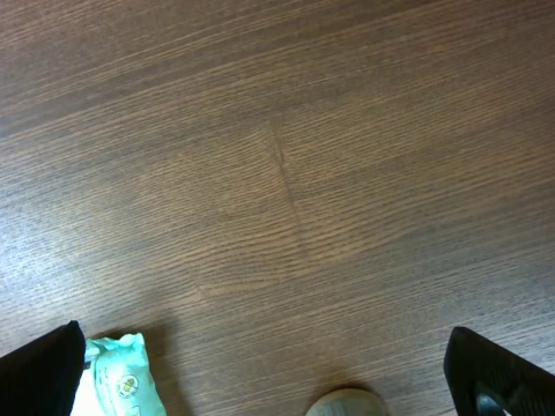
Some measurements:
**Question:** How far must I translate sideways so my jaws align with the teal packet (m)?
**Answer:** 0.085 metres left

**Question:** What's the along-axis gap between the gripper tips and the teal packet (m)?
**Answer:** approx. 0.084 metres

